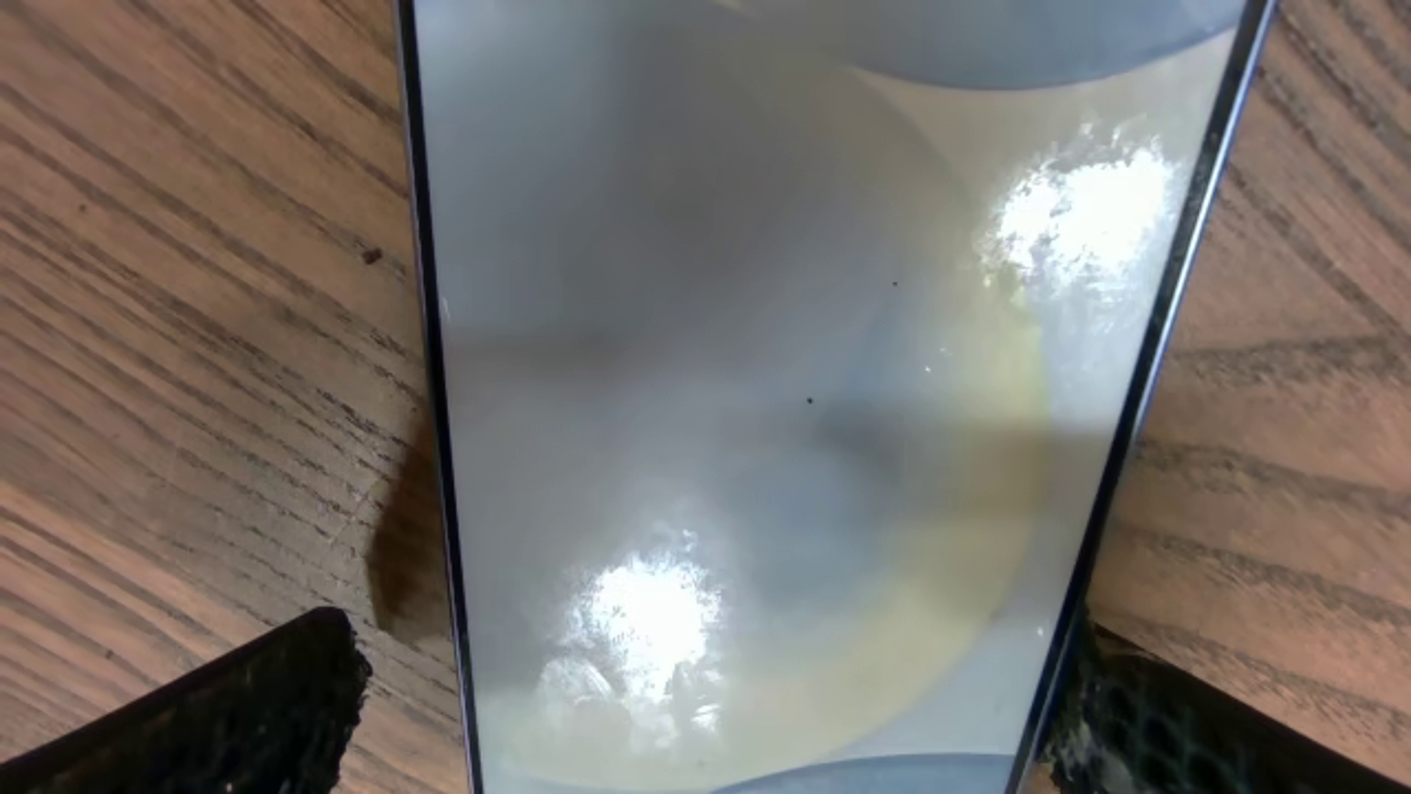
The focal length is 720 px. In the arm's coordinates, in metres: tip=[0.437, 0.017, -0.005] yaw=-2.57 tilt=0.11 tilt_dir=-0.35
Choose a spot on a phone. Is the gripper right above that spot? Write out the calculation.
Phone: at (810, 221)
Going straight down, the gripper lands at: (701, 647)
Offset right in the picture ≈ 0.011 m
Offset up in the picture ≈ 0.056 m
Picture right, in the arm's axes = (cos(yaw), sin(yaw)) = (cos(-2.57), sin(-2.57)) = (-0.841, -0.541)
Picture up, in the arm's axes = (-sin(yaw), cos(yaw)) = (0.541, -0.841)
Move = offset right × picture right + offset up × picture up = 0.011 × (-0.841, -0.541) + 0.056 × (0.541, -0.841) = (0.021, -0.053) m
New position = tip + move = (0.437, 0.017) + (0.021, -0.053) = (0.458, -0.036) m
Distance to move = √(0.021² + (-0.053)²) = 0.057 m
Lined up (within 0.02 m)? 0.057 ≥ 0.02, so no
